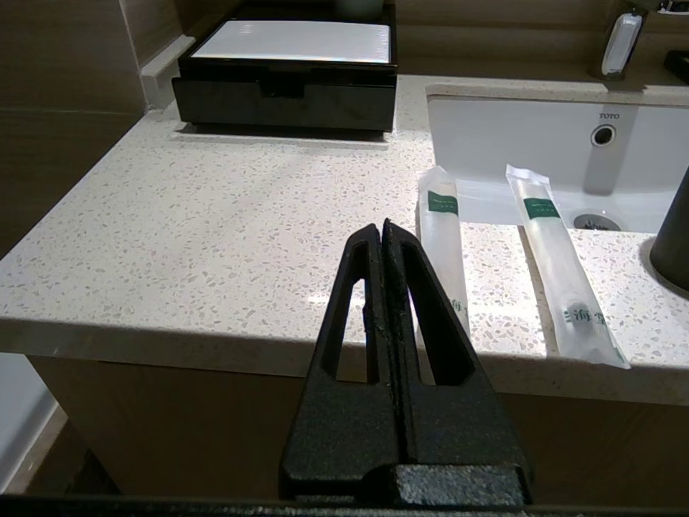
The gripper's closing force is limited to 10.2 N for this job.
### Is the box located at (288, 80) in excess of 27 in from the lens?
No

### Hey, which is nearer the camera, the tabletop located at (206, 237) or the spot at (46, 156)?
tabletop located at (206, 237)

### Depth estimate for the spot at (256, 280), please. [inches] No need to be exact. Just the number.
12

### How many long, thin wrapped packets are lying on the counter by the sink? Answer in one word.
Two

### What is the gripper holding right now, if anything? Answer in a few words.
Nothing, it is empty.

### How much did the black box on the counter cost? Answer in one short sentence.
I can't tell the price of the black box from a photo.

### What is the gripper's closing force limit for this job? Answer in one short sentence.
The closing force limit is 10.2 N.

